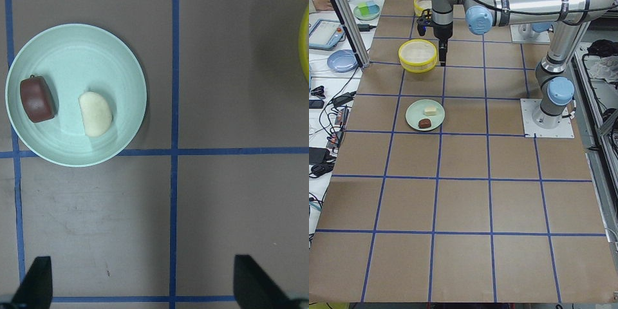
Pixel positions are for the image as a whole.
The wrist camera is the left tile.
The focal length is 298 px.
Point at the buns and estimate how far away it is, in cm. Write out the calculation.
Location: (95, 114)
Edges: (92, 92), (100, 135)
Size in pixels = √((100 - 92)² + (135 - 92)²) = 44 px
True size ≈ 6.1 cm
Distance from the camera = focal length × true size / size in pixels = 298 × 6.1 / 44 = 41.3 cm
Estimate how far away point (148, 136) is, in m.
0.452
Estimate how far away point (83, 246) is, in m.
0.475
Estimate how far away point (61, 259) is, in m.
0.478
